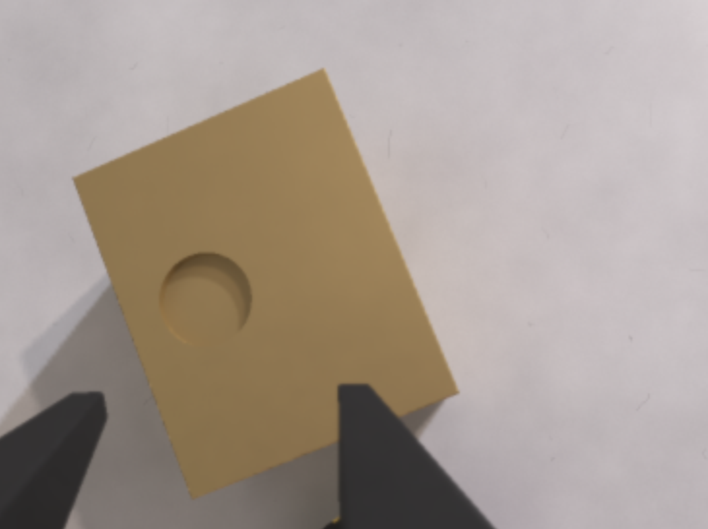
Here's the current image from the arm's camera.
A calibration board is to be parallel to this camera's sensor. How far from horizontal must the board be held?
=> 11°
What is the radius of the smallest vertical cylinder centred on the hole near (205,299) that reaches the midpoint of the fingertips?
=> 4.1 centimetres
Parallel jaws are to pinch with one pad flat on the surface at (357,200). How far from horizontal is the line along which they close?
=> 90°
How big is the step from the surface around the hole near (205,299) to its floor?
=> 0.5 centimetres
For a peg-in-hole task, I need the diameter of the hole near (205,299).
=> 2.9 centimetres
